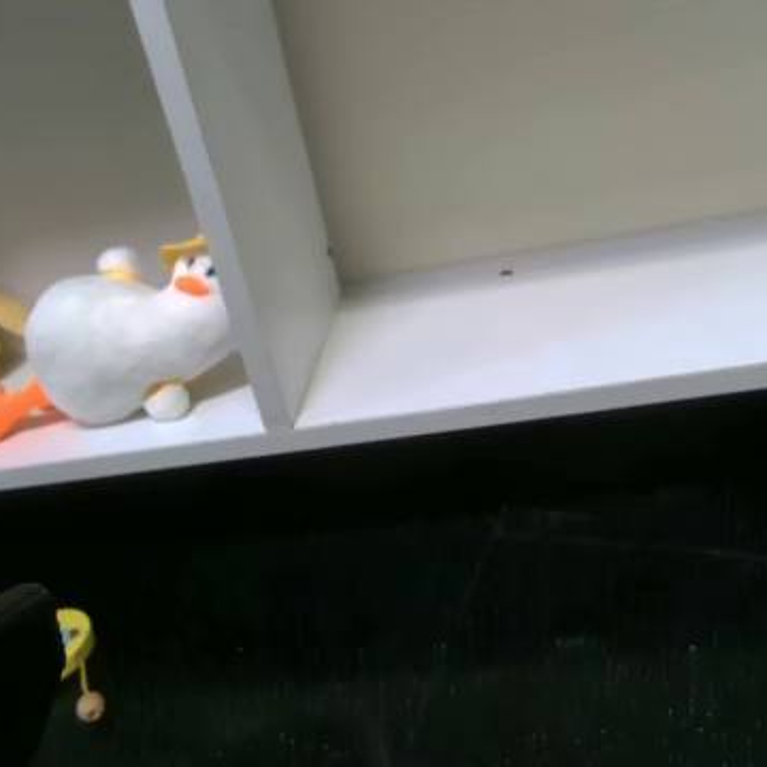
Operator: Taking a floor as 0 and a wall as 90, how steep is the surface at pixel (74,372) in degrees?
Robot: 85 deg
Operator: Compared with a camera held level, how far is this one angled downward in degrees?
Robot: 27 deg
